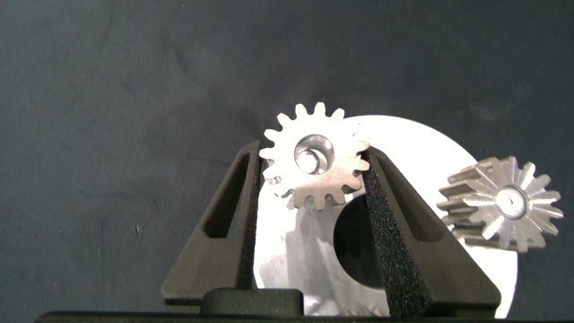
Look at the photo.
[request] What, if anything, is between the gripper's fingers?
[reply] The gripper has a silvery metal gear between its fingertips.
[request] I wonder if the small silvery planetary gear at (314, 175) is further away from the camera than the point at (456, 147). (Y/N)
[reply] N
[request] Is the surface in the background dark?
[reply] Yes, the background surface is dark.
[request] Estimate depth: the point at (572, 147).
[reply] 16.9cm
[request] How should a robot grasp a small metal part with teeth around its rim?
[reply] Grip opposite sides firmly
